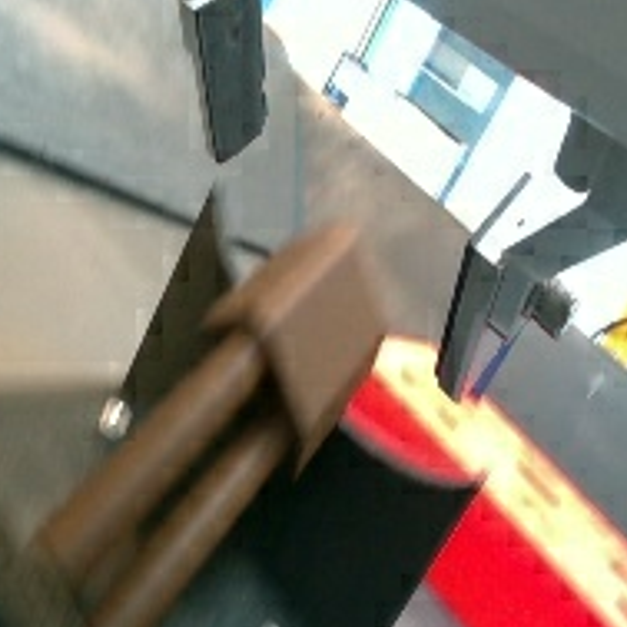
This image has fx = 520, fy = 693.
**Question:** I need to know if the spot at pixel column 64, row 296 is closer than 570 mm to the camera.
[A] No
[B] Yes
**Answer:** B

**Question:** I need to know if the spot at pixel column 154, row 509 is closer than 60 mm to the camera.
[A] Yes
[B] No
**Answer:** B

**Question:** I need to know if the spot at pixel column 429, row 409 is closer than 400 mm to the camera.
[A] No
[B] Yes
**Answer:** B

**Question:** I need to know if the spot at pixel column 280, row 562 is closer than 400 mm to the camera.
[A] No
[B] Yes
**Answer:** B

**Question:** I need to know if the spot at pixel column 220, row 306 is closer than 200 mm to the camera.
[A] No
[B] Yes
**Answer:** B

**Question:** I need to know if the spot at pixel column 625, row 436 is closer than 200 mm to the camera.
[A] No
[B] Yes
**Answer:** A

